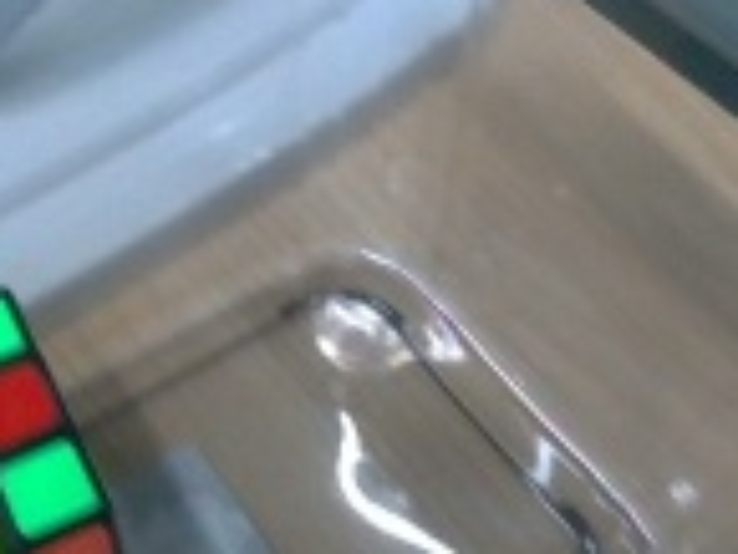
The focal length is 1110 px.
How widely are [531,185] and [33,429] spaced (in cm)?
17.1

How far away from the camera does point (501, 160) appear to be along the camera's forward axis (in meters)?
0.325

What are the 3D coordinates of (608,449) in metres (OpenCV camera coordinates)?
(0.056, 0.041, 0.272)

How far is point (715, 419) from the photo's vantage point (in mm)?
279

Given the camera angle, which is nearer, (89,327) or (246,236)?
(89,327)

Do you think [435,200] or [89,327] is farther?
[435,200]

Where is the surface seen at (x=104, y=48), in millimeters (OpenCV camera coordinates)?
(-85, -73, 345)

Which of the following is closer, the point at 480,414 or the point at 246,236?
the point at 480,414

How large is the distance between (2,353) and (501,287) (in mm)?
140

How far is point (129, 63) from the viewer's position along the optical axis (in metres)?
0.342

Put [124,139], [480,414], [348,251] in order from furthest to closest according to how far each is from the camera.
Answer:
[124,139] > [348,251] > [480,414]

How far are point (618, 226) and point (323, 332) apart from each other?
8.8cm

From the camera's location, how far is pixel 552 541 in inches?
10.14

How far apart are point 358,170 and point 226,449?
96 mm

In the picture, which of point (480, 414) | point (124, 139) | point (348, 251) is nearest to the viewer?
point (480, 414)

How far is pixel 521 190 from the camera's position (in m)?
0.319

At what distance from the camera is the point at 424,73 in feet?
1.129

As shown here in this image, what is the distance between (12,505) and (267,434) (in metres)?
0.089

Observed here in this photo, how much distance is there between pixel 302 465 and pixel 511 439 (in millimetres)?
50

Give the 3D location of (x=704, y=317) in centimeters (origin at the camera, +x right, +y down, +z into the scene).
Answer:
(8.5, 1.0, 29.7)

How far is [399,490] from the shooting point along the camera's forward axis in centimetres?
26.2

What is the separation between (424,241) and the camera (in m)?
0.306

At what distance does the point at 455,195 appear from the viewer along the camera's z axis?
31.6cm
